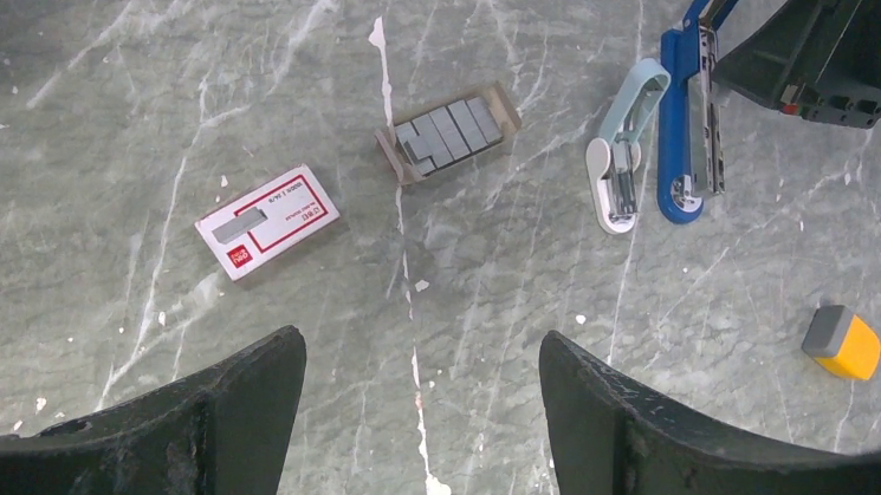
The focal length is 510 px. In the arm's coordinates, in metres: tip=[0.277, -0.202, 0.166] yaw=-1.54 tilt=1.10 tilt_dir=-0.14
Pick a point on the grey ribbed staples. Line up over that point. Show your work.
Grey ribbed staples: pixel (451, 130)
Going straight down, the gripper lands at: (345, 355)
Error right in the image ≈ 0.058 m
Error up in the image ≈ 0.143 m
Image right, in the arm's axes = (cos(yaw), sin(yaw)) = (cos(-1.54), sin(-1.54)) = (0.031, -1.000)
Image up, in the arm's axes = (-sin(yaw), cos(yaw)) = (1.000, 0.031)
Move = error right × image right + error up × image up = 0.058 × (0.031, -1.000) + 0.143 × (1.000, 0.031) = (0.145, -0.054) m
Target = tip + move = (0.277, -0.202) + (0.145, -0.054) = (0.422, -0.256) m
Length of the move = √(0.145² + (-0.054)²) = 0.155 m
Already lined up (within 0.02 m)? 0.155 ≥ 0.02, so no
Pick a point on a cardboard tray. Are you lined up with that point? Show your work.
Cardboard tray: pixel (397, 161)
Going straight down, the gripper lands at: (345, 355)
Error right in the image ≈ 0.023 m
Error up in the image ≈ 0.113 m
Image right, in the arm's axes = (cos(yaw), sin(yaw)) = (cos(-1.54), sin(-1.54)) = (0.031, -1.000)
Image up, in the arm's axes = (-sin(yaw), cos(yaw)) = (1.000, 0.031)
Move = error right × image right + error up × image up = 0.023 × (0.031, -1.000) + 0.113 × (1.000, 0.031) = (0.114, -0.019) m
Target = tip + move = (0.277, -0.202) + (0.114, -0.019) = (0.391, -0.221) m
Length of the move = √(0.114² + (-0.019)²) = 0.116 m
Lined up (within 0.02 m)? 0.116 ≥ 0.02, so no
